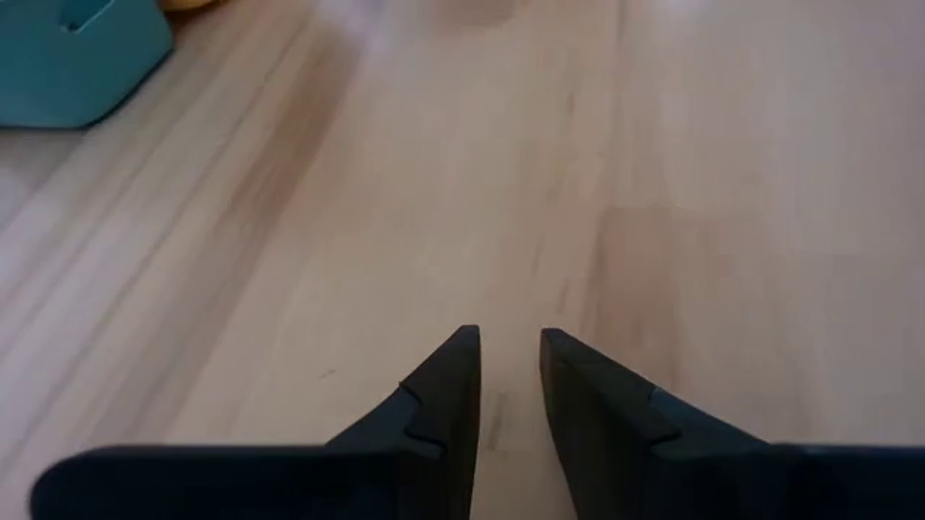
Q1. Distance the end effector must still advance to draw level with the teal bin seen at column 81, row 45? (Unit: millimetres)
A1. The teal bin seen at column 81, row 45: 151 millimetres.

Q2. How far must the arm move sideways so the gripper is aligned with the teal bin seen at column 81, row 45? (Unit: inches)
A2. Just about 7.8 inches to the left.

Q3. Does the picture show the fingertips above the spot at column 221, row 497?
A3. Yes.

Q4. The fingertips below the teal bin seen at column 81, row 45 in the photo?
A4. Yes.

